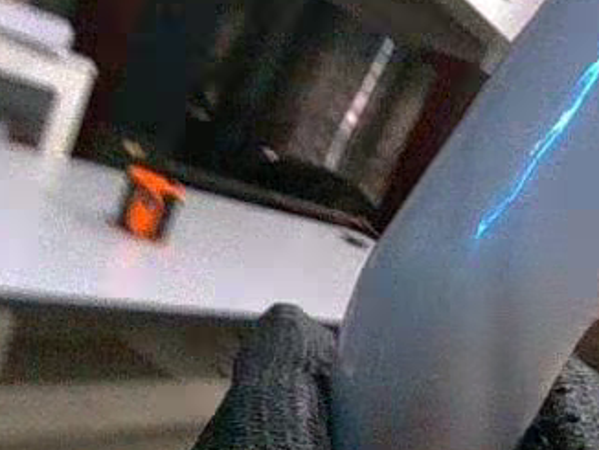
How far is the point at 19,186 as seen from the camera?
977 millimetres

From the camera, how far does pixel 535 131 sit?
0.227ft

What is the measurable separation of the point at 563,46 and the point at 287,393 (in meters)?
0.042

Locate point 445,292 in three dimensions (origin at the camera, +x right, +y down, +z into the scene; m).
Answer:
(0.014, 0.006, 0.068)

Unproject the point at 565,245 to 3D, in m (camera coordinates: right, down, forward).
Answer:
(0.025, 0.002, 0.068)

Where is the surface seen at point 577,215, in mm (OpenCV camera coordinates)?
(26, -1, 68)

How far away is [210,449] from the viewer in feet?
0.213

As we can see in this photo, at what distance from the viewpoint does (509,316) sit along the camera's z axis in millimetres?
67

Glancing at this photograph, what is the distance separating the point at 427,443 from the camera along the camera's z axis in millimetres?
68

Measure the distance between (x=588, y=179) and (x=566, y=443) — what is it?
0.080 ft

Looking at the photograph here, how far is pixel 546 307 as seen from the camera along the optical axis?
0.222 ft

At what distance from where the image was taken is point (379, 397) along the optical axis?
70 mm

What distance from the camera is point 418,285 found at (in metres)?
0.070

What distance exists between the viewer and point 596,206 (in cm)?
6.8
